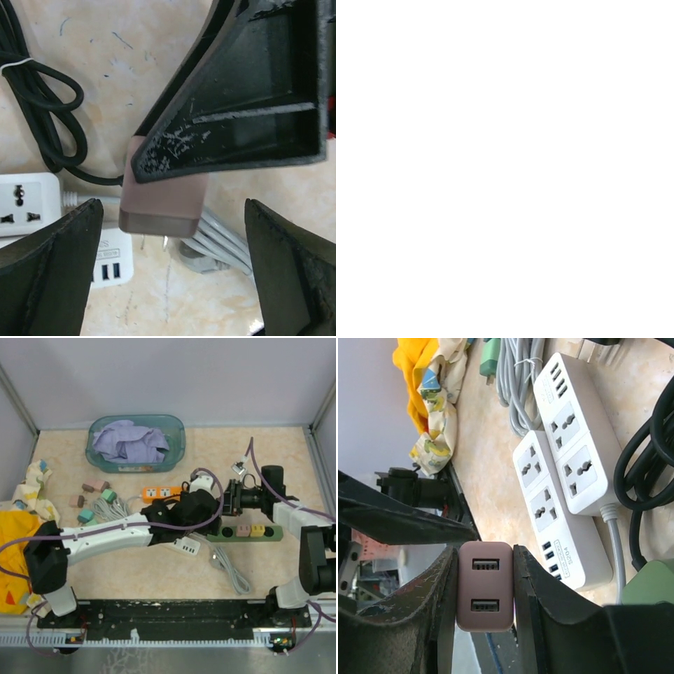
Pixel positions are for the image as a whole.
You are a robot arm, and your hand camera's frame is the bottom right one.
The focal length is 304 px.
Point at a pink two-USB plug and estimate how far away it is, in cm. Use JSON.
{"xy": [484, 586], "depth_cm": 13.3}
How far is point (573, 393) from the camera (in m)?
0.264
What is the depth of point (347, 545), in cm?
20.1
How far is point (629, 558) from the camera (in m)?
0.239
